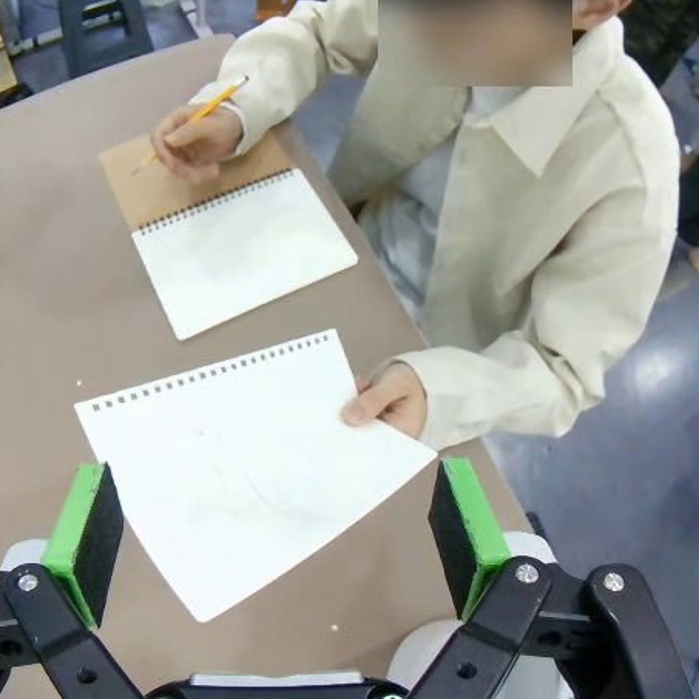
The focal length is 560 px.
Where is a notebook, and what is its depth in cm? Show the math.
Location: (229, 244)
Edges: (138, 248), (303, 176)
Size in the image = sqrt((303 - 138)^2 + (248 - 176)^2) = 180 px
Real size: about 20.6 cm
Depth = focal length * real size / size in the image = 560 * 20.6 / 180 = 64.1 cm
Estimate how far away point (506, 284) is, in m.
0.581
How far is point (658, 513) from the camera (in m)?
1.425
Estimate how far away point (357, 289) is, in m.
0.589
